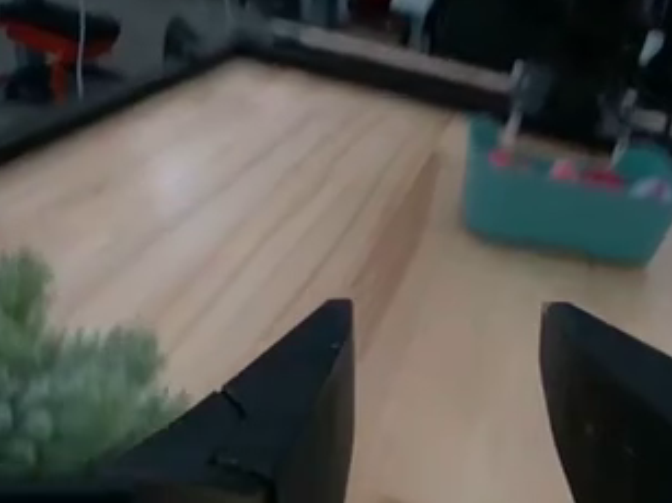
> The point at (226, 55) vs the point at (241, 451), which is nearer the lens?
the point at (241, 451)
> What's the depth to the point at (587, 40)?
66.1 centimetres
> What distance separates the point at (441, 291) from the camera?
42.7 centimetres
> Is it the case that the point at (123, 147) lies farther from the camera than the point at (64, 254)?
yes
